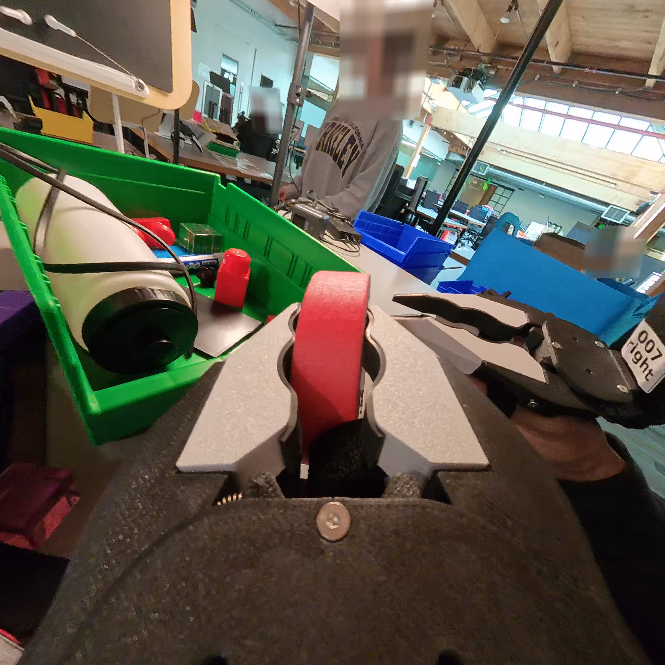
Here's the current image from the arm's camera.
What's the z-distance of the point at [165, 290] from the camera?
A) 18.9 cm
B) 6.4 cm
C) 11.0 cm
A) 18.9 cm
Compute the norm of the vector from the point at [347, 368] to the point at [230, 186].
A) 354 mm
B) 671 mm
A) 354 mm
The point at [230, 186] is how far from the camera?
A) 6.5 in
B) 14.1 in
B) 14.1 in
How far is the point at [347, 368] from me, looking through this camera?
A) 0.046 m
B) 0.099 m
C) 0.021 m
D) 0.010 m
B) 0.099 m
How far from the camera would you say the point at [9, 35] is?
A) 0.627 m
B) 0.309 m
B) 0.309 m
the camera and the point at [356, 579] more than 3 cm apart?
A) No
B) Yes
B) Yes
